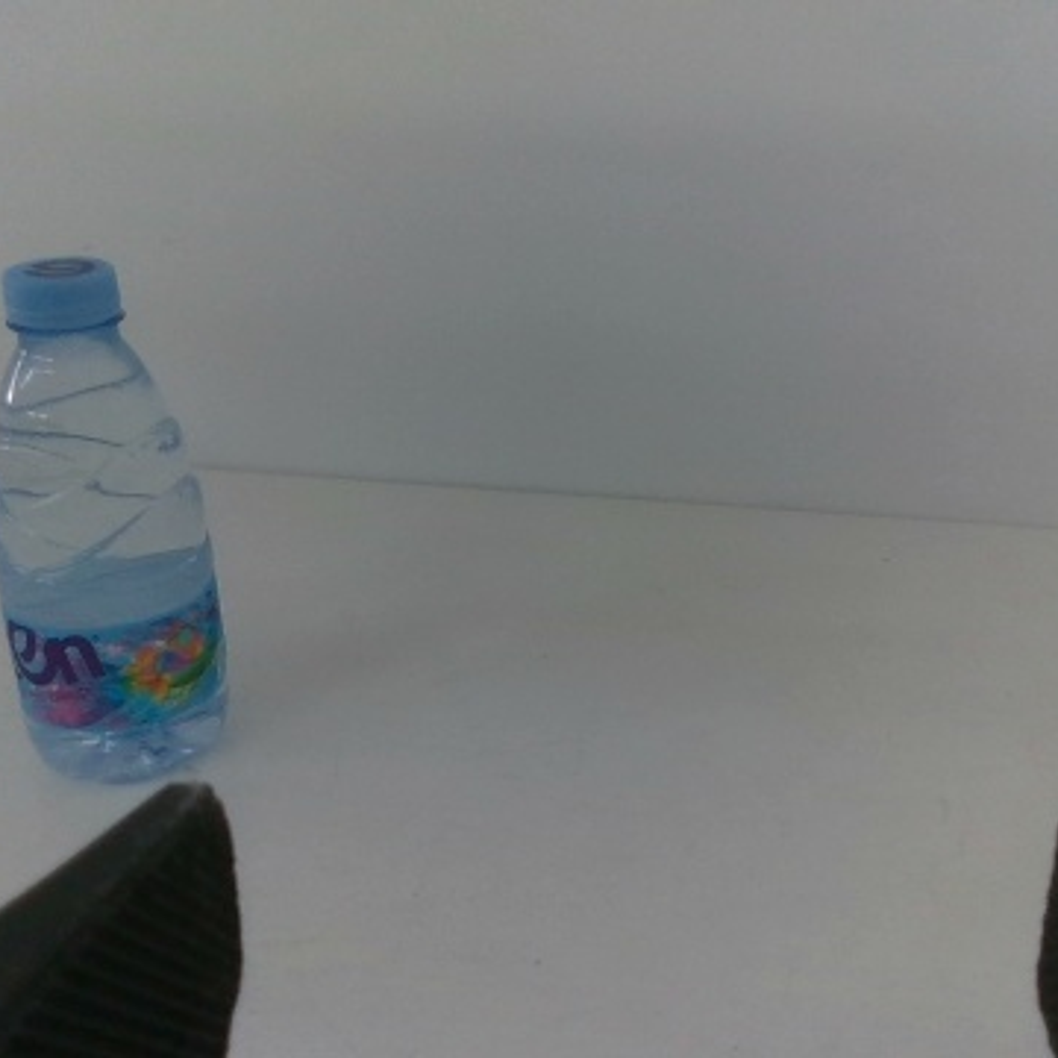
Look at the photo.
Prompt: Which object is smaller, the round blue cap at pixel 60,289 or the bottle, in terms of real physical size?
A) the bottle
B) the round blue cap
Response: B

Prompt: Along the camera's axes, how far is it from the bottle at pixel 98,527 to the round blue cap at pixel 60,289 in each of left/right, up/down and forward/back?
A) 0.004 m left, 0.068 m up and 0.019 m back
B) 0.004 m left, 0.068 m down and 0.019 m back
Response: A

